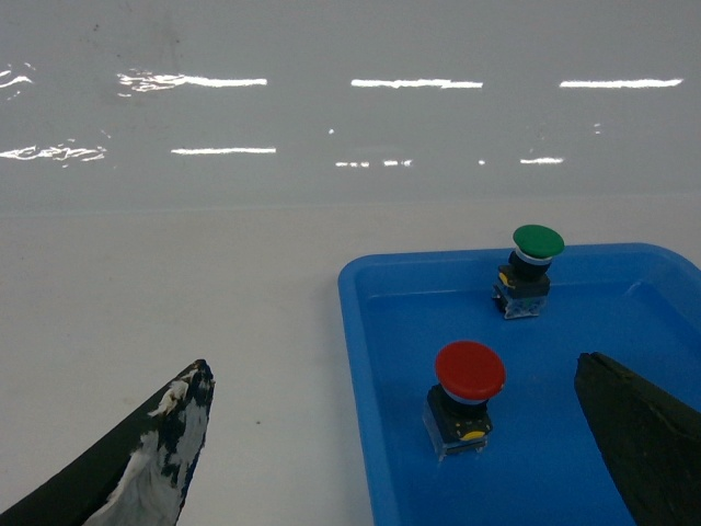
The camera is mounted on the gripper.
Q: Tell me the distance from the viewpoint to the red button seen at (470,374). Reply in plain English.
A: Roughly 9.3 inches from the viewpoint.
Q: Ignore everything else; how wide is the red button seen at (470,374)? Reply in plain English.
A: Around 1.5 inches, I'd say.
